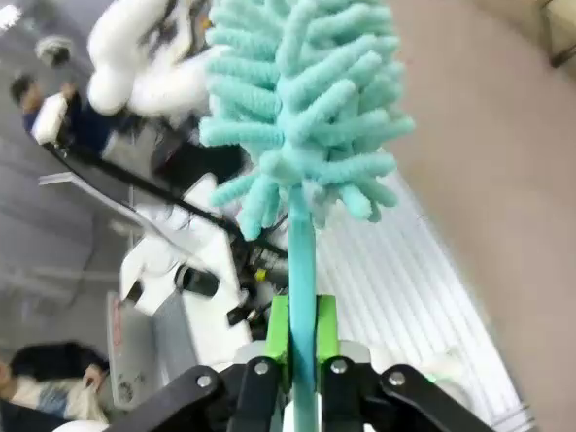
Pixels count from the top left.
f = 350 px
Operator: Estimate depth: pixel x=262, y=263.
[1] 51.4 cm
[2] 100.1 cm
Robot: 2
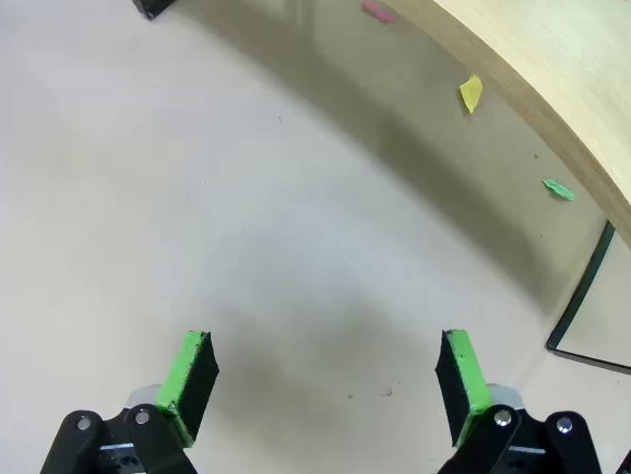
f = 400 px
Operator: Estimate depth: pixel x=373, y=438.
[1] 14.0 cm
[2] 8.1 cm
[3] 24.1 cm
Robot: 3
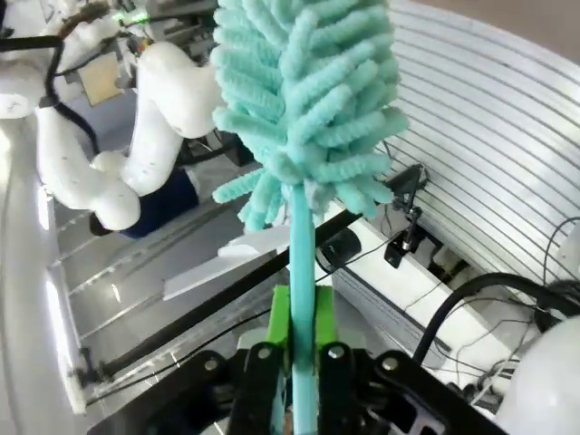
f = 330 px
Operator: Estimate depth: pixel x=485, y=71.
[1] 10.7 cm
[2] 41.7 cm
[3] 82.5 cm
[4] 21.1 cm
Robot: 2
